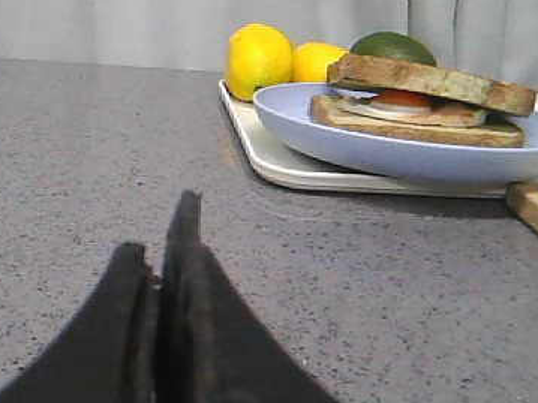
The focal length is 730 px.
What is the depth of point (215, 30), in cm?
78.4
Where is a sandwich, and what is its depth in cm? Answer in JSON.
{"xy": [387, 96], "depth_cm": 52.8}
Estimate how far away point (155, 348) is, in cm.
10.6
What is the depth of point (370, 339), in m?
0.308
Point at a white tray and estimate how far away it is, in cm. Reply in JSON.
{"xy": [283, 167], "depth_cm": 49.9}
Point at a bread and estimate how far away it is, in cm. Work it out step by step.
Pixel: (496, 134)
Endpoints: (311, 110), (523, 138)
Size in the image = sqrt((523 - 311)**2 + (138 - 110)**2) = 214 px
Physical size ~ 14.9 cm
Distance from the camera = focal length * physical size / size in the image = 730 * 14.9 / 214 = 50.8 cm
